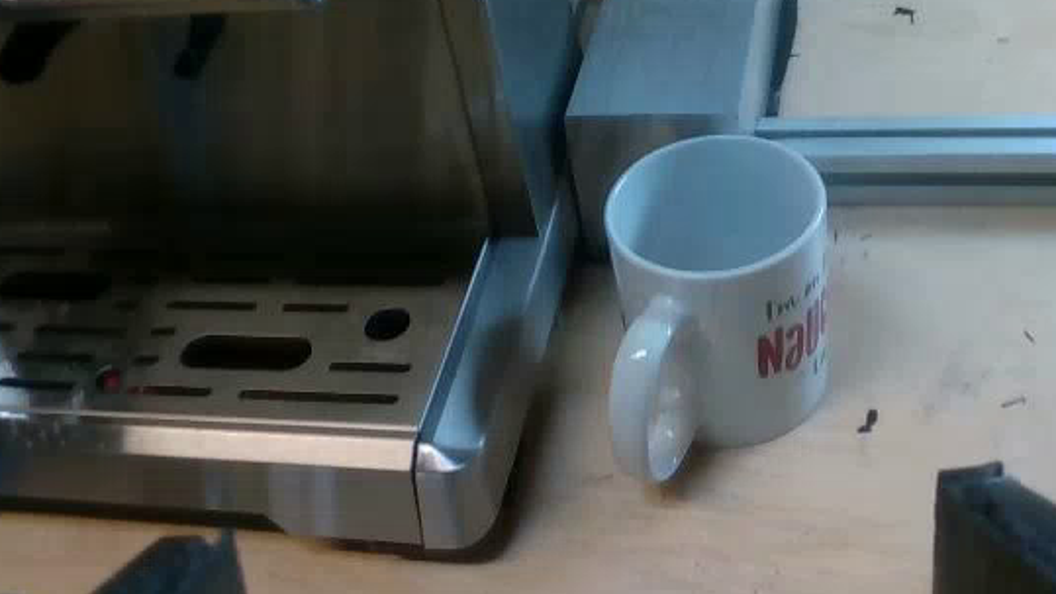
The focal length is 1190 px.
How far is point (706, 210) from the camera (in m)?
0.483
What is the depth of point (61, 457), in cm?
47.2
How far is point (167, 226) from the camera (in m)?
0.552
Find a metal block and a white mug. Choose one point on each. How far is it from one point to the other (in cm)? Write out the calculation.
Metal block: pixel (682, 6), depth ≈ 57.0 cm
White mug: pixel (721, 300), depth ≈ 42.1 cm
Offset across the image ≈ 14.2 cm
Depth offset = 57.0 - 42.1 = 14.9 cm
Distance = sqrt(offset across the image^2 + depth offset^2) = sqrt(14.2^2 + 14.9^2) = 20.6 cm
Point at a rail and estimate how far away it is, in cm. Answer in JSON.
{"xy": [976, 144], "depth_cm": 54.1}
